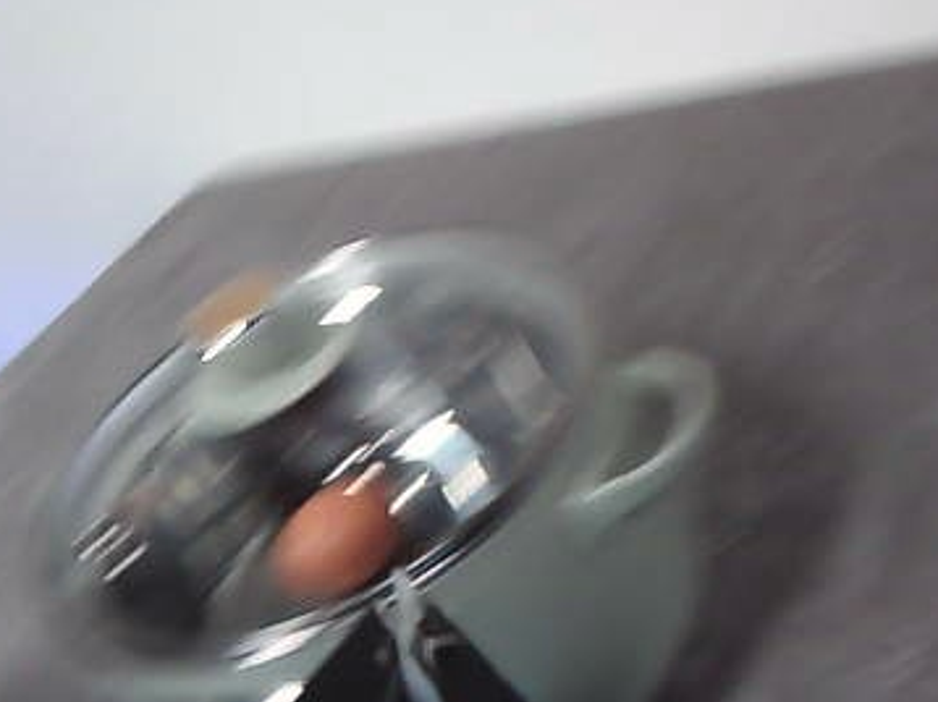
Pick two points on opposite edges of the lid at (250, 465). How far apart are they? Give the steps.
True span ~ 22.6 cm
Edges: (59, 551), (583, 318)
Span in pixels = sqrt((583 - 59)**2 + (551 - 318)**2) = 573 px
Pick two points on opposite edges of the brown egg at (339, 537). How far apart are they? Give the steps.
True span ~ 5.6 cm
Edges: (278, 582), (387, 504)
Span in pixels = sqrt((387 - 278)**2 + (582 - 504)**2) = 134 px
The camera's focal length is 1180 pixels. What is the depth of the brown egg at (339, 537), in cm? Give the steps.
Depth = focal length * true span / span in pixels = 1180 * 5.6 / 134 = 49.3 cm
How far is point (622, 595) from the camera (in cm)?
40.4
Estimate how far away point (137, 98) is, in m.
1.120
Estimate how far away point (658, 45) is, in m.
0.830
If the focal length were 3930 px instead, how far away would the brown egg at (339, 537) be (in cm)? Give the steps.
Depth = focal length * true span / span in pixels = 3930 * 5.6 / 134 = 164.2 cm
